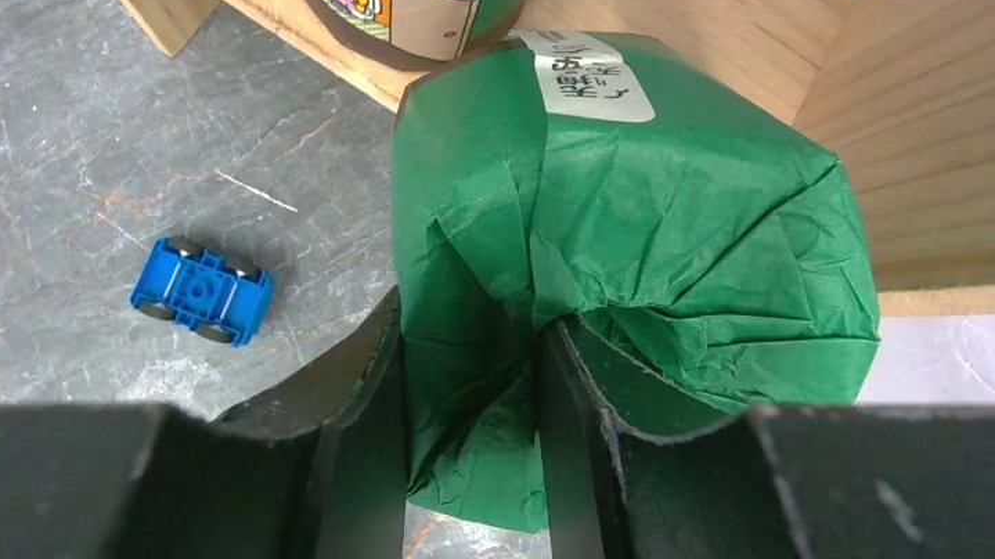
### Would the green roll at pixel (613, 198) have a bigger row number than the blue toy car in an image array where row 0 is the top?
no

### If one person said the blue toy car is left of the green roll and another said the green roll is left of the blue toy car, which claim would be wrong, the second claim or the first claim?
the second claim

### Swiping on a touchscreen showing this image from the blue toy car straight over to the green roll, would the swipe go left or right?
right

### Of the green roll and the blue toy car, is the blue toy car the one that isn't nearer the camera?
yes

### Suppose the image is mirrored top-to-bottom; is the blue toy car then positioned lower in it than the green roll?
no

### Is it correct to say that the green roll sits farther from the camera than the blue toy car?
no

